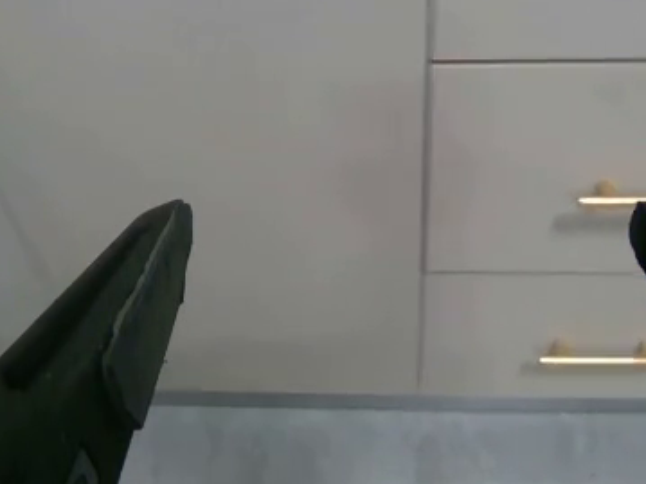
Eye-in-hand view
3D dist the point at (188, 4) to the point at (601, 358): 0.501 m
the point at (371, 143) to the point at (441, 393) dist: 0.338 m
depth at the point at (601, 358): 0.578 m
